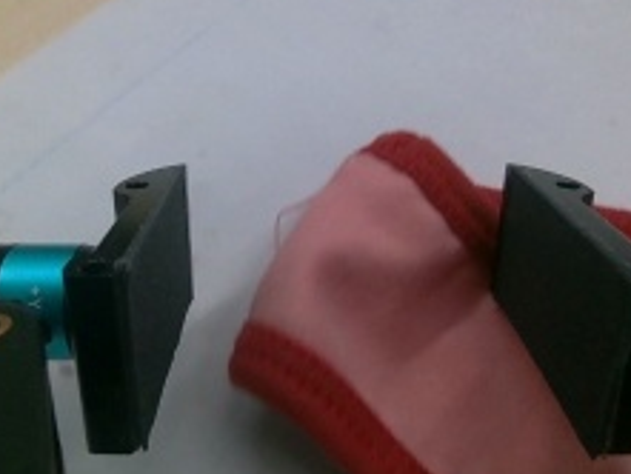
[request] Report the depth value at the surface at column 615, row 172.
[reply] I'd say 12.1 cm.
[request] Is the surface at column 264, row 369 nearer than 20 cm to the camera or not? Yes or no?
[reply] Yes
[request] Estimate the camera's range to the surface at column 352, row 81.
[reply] Somewhere near 13.3 cm.
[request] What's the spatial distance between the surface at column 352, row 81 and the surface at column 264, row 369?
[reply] About 6.8 cm apart.
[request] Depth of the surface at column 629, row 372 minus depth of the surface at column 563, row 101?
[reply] Around -6.1 cm, I think.
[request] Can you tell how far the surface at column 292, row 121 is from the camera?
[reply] The depth is 12.9 cm.
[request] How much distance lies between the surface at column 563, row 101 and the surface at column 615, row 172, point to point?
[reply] Just about 1.9 cm.
